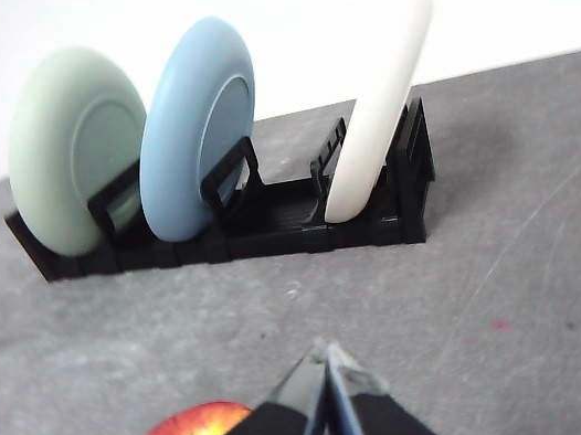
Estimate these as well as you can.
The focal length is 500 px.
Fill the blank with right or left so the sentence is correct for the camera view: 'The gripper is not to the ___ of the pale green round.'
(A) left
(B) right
A

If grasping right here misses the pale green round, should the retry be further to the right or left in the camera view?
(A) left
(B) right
A

